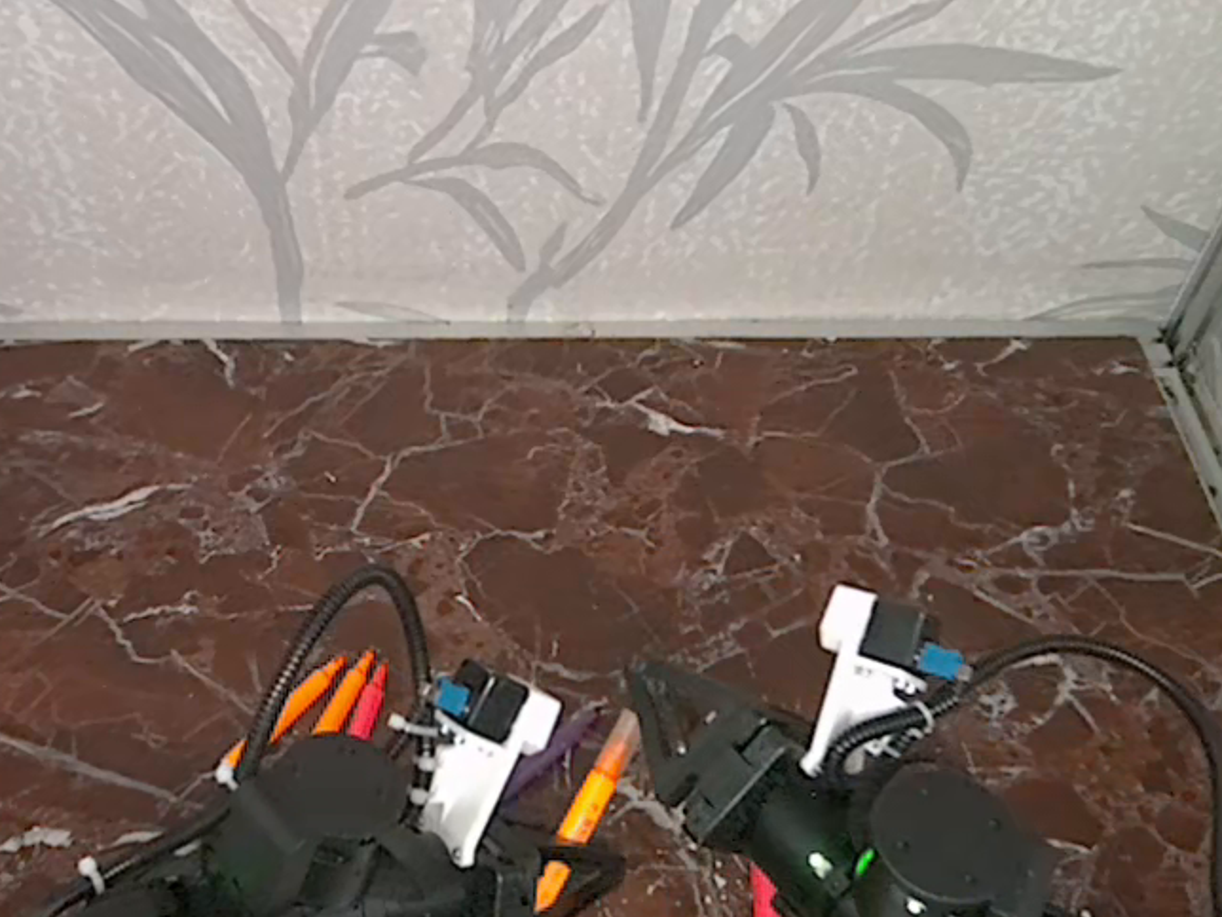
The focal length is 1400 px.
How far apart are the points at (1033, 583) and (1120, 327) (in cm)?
33.8
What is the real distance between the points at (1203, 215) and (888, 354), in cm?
28.5
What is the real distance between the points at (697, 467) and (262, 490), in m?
0.356
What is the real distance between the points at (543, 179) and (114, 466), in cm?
42.6
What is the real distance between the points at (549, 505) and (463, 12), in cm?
38.5
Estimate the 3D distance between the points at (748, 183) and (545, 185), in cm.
17.1
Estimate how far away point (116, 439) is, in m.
1.170
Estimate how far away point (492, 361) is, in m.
1.223
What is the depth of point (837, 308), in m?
1.273
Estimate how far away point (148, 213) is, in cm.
118.1
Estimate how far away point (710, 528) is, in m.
1.109
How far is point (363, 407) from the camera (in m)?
1.195
